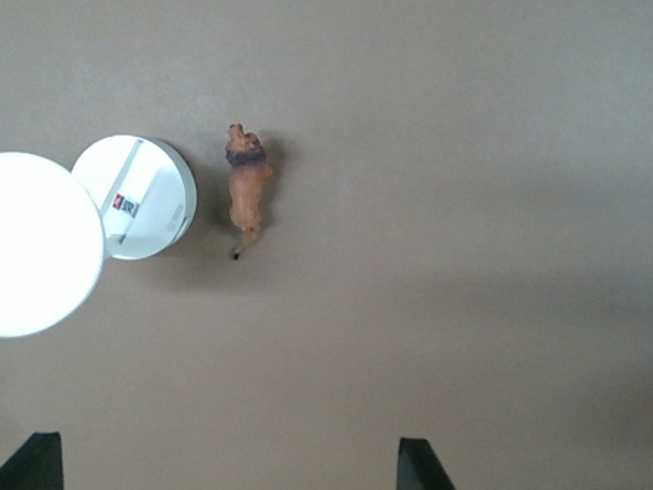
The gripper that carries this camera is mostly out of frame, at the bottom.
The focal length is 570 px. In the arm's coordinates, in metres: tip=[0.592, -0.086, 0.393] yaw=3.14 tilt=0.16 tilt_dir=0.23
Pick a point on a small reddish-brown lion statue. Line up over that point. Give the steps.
Small reddish-brown lion statue: pixel (250, 174)
Spot straight below the gripper: (320, 267)
Error right in the image ≈ -0.054 m
Error up in the image ≈ 0.090 m
Image right, in the arm's axes = (cos(yaw), sin(yaw)) = (cos(3.14), sin(3.14)) = (-1.000, 0.002)
Image up, in the arm's axes = (-sin(yaw), cos(yaw)) = (-0.002, -1.000)
Move = error right × image right + error up × image up = -0.054 × (-1.000, 0.002) + 0.090 × (-0.002, -1.000) = (0.054, -0.090) m
Goal = tip + move = (0.592, -0.086) + (0.054, -0.090) = (0.646, -0.176) m
Length of the move = √(0.054² + (-0.090)²) = 0.105 m
Lined up before the move (within 0.02 m)? 0.105 ≥ 0.02, so no
